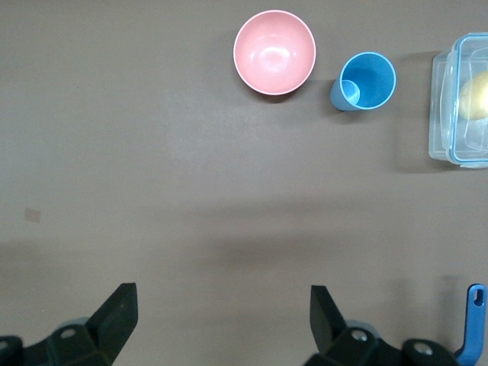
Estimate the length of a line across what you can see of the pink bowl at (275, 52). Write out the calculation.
Actual size ≈ 13.5 cm
Edge pixels: (233, 52), (315, 52)
Size in the image = 315 - 233 = 82 px
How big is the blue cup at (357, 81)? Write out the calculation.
Actual size ≈ 8.7 cm
Edge pixels: (335, 81), (395, 81)
Size in the image = 395 - 335 = 60 px
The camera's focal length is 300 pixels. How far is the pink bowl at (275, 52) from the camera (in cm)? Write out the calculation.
Depth = focal length × actual size / size in the image = 300 × 13.5 / 82 = 49.4 cm
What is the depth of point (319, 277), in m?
0.572
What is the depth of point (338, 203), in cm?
55.8
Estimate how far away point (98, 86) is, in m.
0.543
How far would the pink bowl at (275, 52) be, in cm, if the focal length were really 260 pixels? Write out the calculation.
Depth = focal length × actual size / size in the image = 260 × 13.5 / 82 = 42.8 cm
